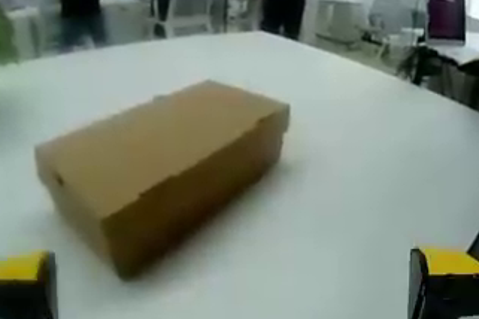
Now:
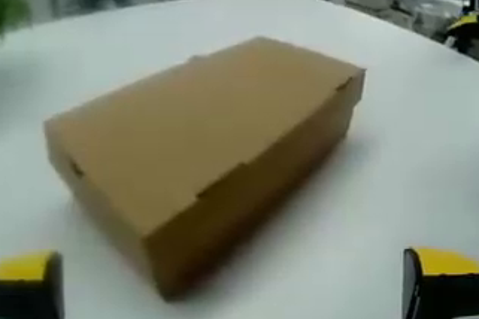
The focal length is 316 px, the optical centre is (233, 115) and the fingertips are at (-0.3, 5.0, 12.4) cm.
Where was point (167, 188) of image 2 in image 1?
[121, 190]
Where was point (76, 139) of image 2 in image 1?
[60, 158]
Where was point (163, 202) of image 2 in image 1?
[118, 199]
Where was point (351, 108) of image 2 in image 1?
[279, 137]
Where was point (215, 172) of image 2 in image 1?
[155, 180]
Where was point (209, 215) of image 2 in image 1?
[150, 212]
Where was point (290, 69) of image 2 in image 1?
[226, 107]
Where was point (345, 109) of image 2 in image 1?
[272, 138]
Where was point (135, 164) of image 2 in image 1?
[100, 175]
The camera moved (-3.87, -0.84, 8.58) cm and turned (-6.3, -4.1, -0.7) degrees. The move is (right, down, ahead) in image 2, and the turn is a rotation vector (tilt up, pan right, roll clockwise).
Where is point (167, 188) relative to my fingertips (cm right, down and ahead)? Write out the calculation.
In image 1: (121, 190)
Lens distortion: too large to triangulate
Estimated depth ≈ 17.8 cm
Right of the camera = (x − centre x) × depth / focal length = (167 − 233) × 17.8 / 316 = -3.7 cm
Down from the camera = (y − centre y) × depth / focal length = (188 − 115) × 17.8 / 316 = 4.1 cm
From the fingertips = (right, down, depth) − fingertips = (-3.7, 4.1, 17.8) − (-0.3, 5.0, 12.4) = (-3.4, -0.9, 5.4) cm
If I closed now, would that point be between the fingertips? no
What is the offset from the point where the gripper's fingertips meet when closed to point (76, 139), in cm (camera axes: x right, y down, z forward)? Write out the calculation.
In image 1: (60, 158)
Lens distortion: too large to triangulate
Estimated depth ≈ 21.3 cm
Right of the camera ≈ -11.6 cm
Down from the camera ≈ 1.7 cm
From the fingertips = (right, down, depth) − fingertips = (-11.6, 1.7, 21.3) − (-0.3, 5.0, 12.4) = (-11.3, -3.3, 8.9) cm
If I closed now, would that point be between the fingertips? no
